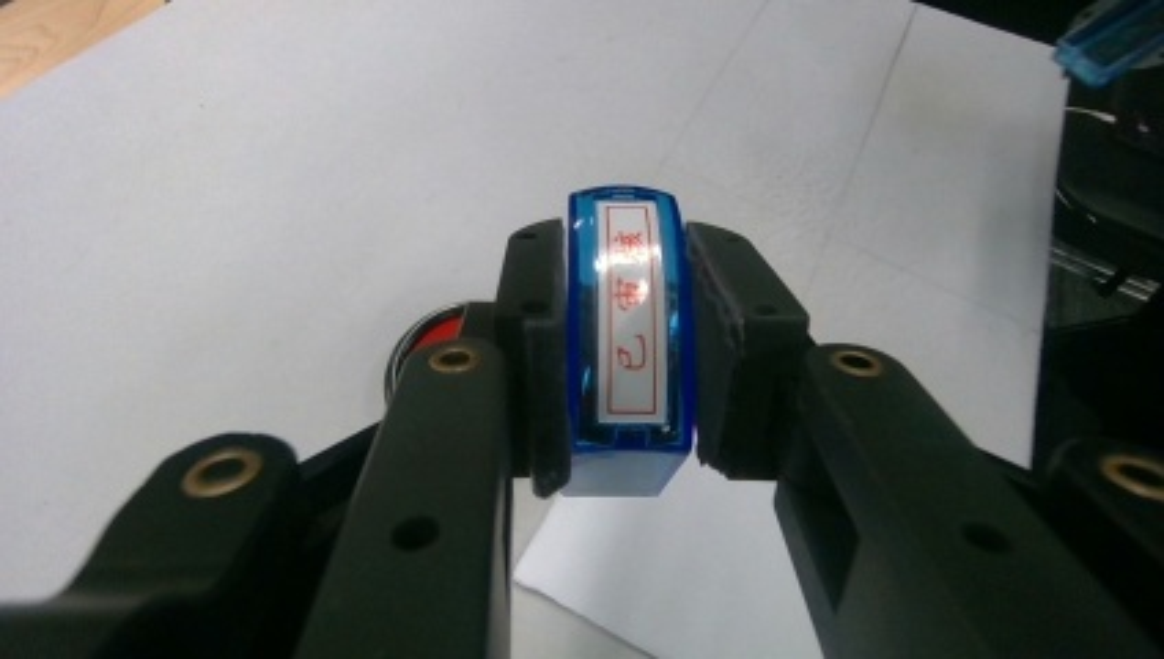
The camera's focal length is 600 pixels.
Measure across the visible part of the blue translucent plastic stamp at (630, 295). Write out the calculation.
Real size ≈ 6.1 cm
Opposite edges: (630, 188), (630, 495)
Apparent size = 495 − 188 = 307 px
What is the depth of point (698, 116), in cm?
33.5
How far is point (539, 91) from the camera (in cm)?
33.3
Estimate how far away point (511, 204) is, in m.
0.29
